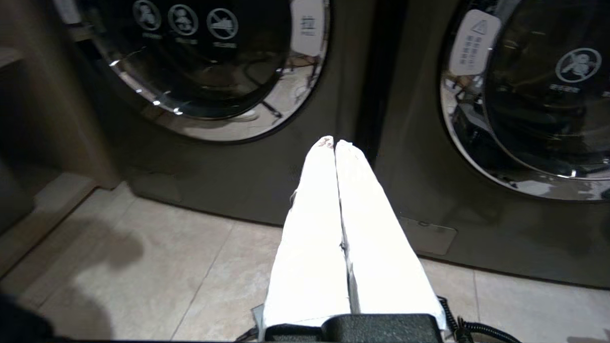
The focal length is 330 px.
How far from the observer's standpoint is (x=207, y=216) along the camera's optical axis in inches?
38.46

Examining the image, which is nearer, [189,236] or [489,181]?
[489,181]

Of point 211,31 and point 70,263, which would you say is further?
point 70,263

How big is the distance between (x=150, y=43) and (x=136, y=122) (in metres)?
0.228

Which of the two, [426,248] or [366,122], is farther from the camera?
[426,248]

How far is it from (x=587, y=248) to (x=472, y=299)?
269 millimetres

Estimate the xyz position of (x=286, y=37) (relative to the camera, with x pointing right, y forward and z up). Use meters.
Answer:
(-0.033, 0.582, 0.237)

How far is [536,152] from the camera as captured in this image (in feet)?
1.989

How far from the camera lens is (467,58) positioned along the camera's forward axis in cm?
52.7

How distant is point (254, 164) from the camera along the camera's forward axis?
0.808 m

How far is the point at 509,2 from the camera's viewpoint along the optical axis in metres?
0.467

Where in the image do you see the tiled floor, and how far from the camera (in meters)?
(147,270), 0.849 meters

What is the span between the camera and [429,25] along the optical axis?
52.0 centimetres

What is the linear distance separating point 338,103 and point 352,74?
65mm

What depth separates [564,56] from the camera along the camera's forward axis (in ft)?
1.647

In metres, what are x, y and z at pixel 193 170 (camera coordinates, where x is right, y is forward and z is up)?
(-0.295, 0.874, 0.003)

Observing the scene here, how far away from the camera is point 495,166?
0.635 meters

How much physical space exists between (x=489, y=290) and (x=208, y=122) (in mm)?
792
